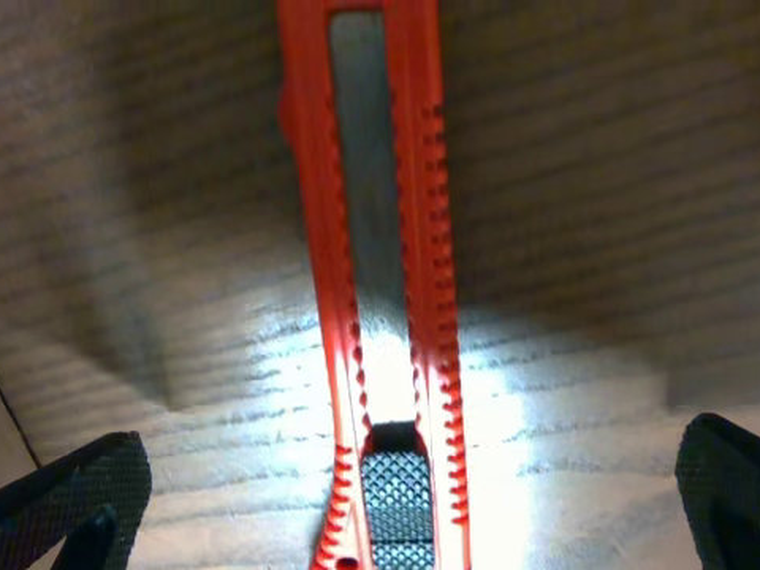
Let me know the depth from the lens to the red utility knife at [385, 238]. 9 centimeters
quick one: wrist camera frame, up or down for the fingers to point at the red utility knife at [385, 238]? up
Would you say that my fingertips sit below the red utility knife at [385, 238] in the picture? yes
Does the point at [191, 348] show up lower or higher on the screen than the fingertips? higher
